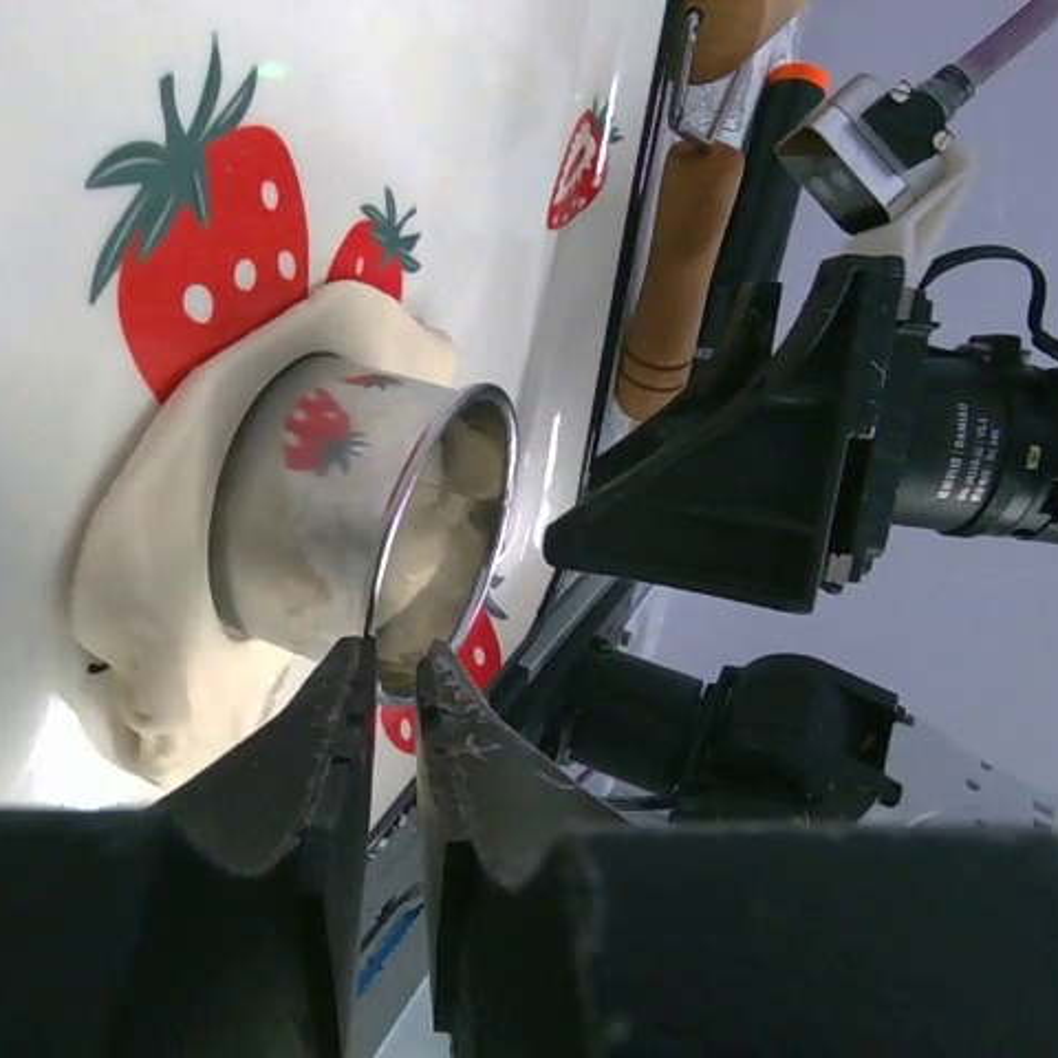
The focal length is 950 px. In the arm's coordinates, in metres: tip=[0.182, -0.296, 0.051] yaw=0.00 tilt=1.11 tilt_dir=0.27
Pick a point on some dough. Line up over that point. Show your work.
Dough: at (137, 587)
Where the gripper would land: (266, 613)
Gap right in the image ≈ -0.016 m
Gap up in the image ≈ 0.012 m
Image right, in the arm's axes = (cos(yaw), sin(yaw)) = (cos(0.00), sin(0.00)) = (1.000, 0.000)
Image up, in the arm's axes = (-sin(yaw), cos(yaw)) = (0.000, 1.000)
Move = gap right × image right + gap up × image up = -0.016 × (1.000, 0.000) + 0.012 × (0.000, 1.000) = (-0.016, 0.012) m
Goal = tip + move = (0.182, -0.296) + (-0.016, 0.012) = (0.166, -0.284) m
Distance to move = √((-0.016)² + 0.012²) = 0.02000 m
Already lined up (within 0.02 m)? 0.02000 ≥ 0.02, so no
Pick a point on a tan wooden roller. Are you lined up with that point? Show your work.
Tan wooden roller: at (677, 243)
Where the gripper would land: (266, 613)
Gap right in the image ≈ 0.280 m
Gap up in the image ≈ -0.021 m (measured in the arm's xy plane; from this camera angle, the point appears above the landing spot)
Image right, in the arm's axes = (cos(yaw), sin(yaw)) = (cos(0.00), sin(0.00)) = (1.000, 0.000)
Image up, in the arm's axes = (-sin(yaw), cos(yaw)) = (0.000, 1.000)
Move = gap right × image right + gap up × image up = 0.280 × (1.000, 0.000) + (-0.021) × (0.000, 1.000) = (0.280, -0.021) m
Goal = tip + move = (0.182, -0.296) + (0.280, -0.021) = (0.462, -0.317) m
Distance to move = √(0.280² + (-0.021)²) = 0.281 m
Lined up (within 0.02 m)? 0.281 ≥ 0.02, so no
